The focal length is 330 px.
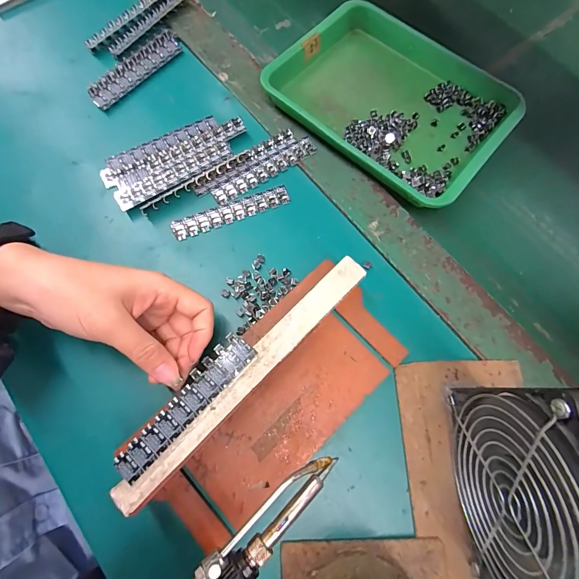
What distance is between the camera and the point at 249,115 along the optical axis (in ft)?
1.07

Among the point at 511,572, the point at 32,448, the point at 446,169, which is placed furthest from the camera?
the point at 446,169

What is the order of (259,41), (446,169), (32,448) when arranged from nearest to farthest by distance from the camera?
(32,448) < (446,169) < (259,41)

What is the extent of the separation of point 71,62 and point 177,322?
0.997ft

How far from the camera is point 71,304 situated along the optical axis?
0.20 m

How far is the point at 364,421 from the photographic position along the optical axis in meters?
0.25

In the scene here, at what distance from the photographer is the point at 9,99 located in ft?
1.07

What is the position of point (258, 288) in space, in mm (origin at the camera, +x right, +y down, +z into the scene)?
(-26, -1, 276)

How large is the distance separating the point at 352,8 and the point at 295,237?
0.869 feet

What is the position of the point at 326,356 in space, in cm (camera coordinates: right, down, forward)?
(2.9, 5.2, 26.0)

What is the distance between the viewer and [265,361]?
22.6 cm

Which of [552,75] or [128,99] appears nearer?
[128,99]

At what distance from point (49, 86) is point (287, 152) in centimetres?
24.5

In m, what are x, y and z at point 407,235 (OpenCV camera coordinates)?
(0.106, -0.049, 0.298)

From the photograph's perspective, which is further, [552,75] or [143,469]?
[552,75]

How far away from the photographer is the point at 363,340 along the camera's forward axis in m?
0.27

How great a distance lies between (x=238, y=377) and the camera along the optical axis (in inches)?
8.76

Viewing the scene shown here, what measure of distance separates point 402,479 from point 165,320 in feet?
0.68

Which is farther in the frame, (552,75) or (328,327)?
(552,75)

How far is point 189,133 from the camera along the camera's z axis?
0.31 m

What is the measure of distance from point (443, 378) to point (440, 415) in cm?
2.8

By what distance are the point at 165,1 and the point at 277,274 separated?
341mm

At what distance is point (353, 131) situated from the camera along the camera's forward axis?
1.054ft
